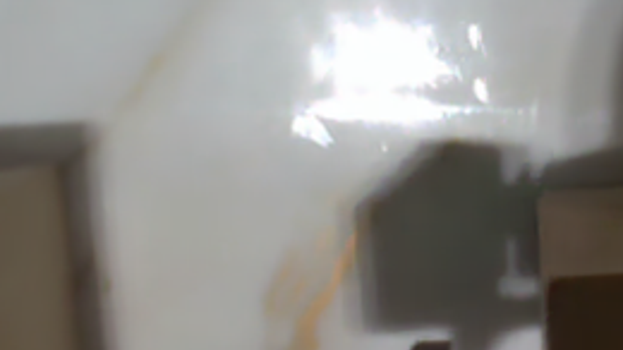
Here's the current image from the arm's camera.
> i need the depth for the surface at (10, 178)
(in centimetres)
roughly 22.2 cm
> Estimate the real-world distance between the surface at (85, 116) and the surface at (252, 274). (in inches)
roughly 1.9 in
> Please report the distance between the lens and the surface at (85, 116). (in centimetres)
roughly 23.4 cm
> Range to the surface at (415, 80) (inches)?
roughly 8.7 in
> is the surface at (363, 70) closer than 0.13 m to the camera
no
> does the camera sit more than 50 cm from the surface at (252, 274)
no
